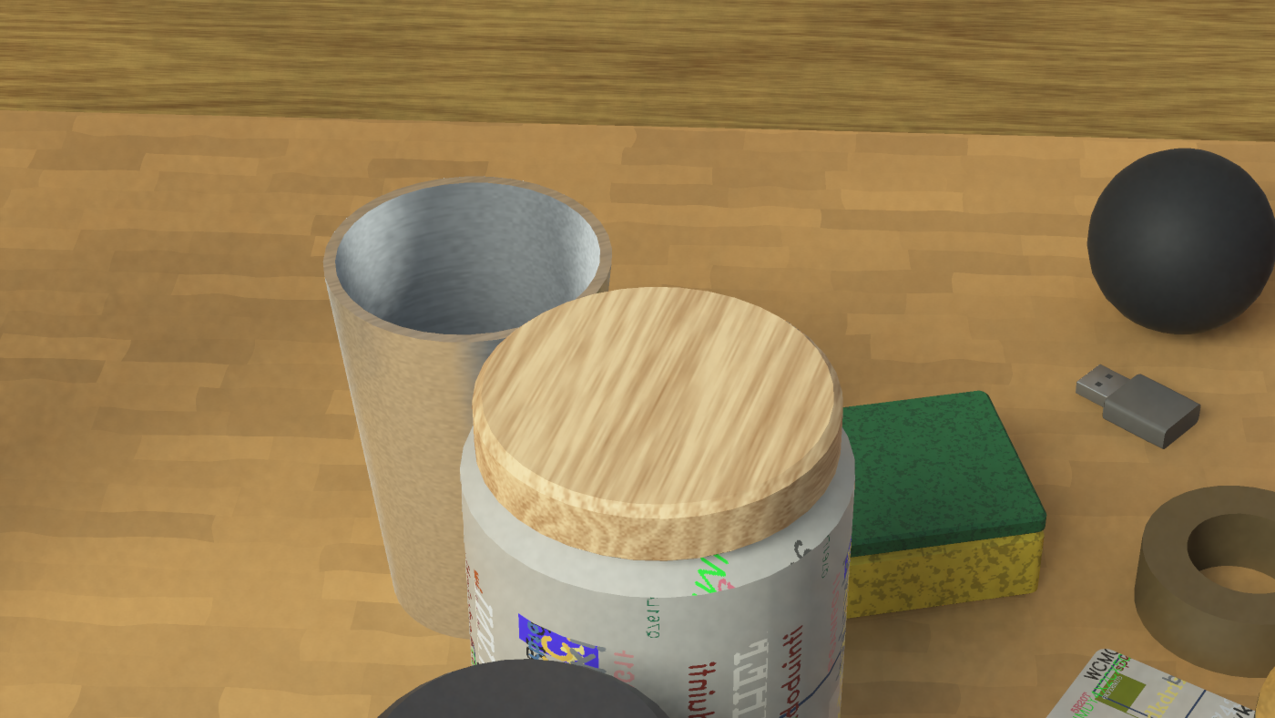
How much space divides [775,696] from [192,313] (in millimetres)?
320

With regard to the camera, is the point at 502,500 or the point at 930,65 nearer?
the point at 502,500

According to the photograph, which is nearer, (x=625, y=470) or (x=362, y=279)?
(x=625, y=470)

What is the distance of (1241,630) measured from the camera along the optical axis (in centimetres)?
65.8

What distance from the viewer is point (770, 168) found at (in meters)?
0.862

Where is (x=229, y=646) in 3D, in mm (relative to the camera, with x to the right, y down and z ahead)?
(-109, 77, 678)

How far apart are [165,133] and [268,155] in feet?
0.131

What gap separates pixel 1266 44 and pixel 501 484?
2.134 feet

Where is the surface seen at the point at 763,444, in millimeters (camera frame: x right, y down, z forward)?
(26, 17, 518)

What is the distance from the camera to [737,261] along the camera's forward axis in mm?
818

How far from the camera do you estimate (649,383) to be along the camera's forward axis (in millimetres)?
534

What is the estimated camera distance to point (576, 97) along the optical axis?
43.75 inches

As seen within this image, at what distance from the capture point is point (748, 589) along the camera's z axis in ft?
1.690

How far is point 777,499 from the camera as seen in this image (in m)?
0.510

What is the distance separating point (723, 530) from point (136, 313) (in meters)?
0.341

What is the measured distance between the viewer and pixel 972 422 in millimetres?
707

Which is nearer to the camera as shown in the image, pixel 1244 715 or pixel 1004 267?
pixel 1244 715
